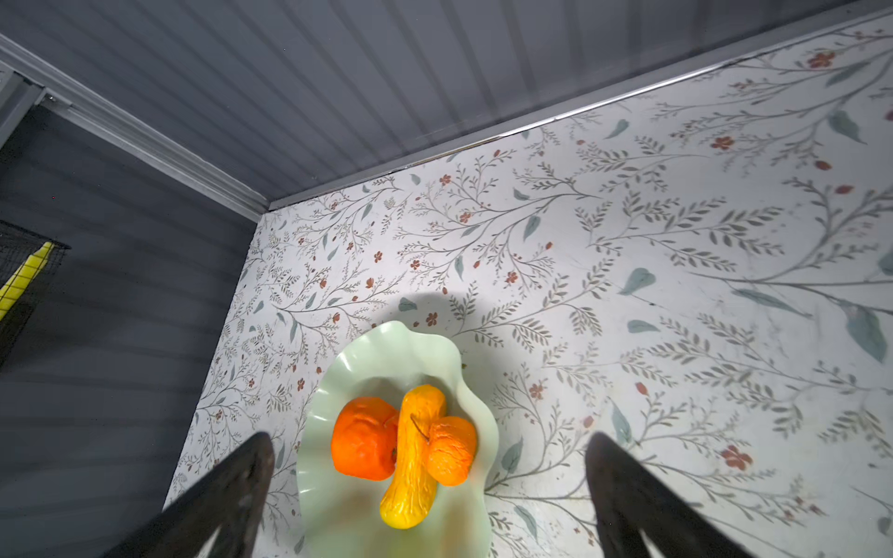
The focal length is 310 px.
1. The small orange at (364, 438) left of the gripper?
yes
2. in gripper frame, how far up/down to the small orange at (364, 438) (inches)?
Down: 7.2 in.
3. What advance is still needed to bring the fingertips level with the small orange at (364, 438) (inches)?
5.6 in.
